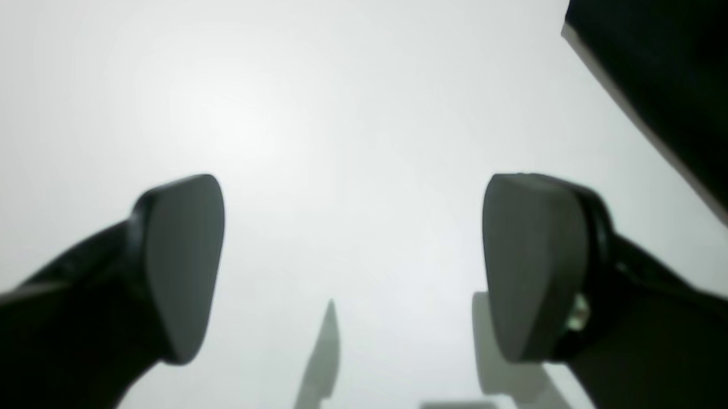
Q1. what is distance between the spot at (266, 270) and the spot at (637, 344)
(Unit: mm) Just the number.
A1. 197

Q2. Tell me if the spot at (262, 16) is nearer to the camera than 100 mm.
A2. Nope.

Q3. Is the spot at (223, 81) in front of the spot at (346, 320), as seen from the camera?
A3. Nope.

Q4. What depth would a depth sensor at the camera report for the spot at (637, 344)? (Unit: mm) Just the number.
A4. 65

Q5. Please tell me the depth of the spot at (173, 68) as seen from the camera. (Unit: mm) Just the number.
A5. 292

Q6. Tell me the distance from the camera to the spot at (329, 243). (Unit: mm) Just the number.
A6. 235

